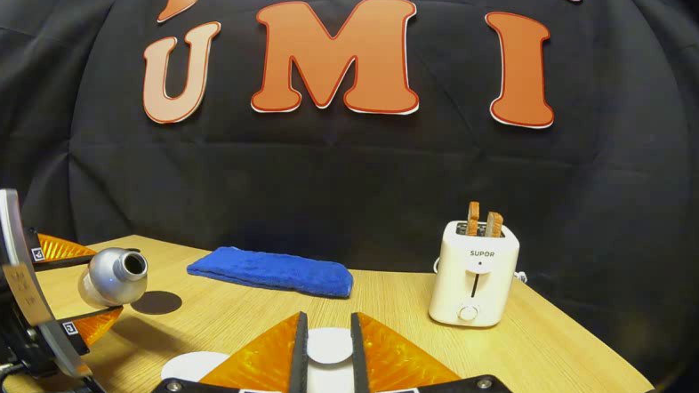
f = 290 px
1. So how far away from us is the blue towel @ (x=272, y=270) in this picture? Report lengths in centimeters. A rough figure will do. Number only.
61
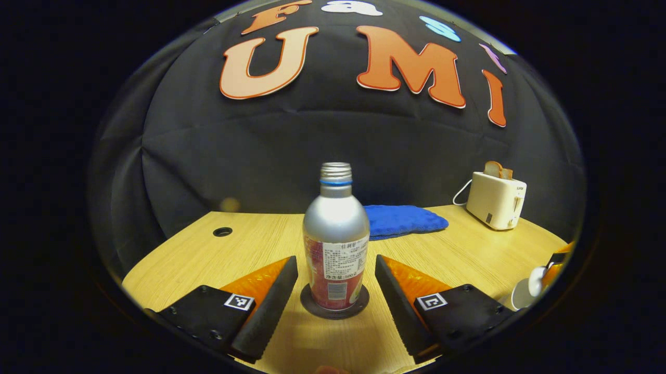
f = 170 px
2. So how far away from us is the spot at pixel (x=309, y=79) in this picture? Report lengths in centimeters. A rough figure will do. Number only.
29
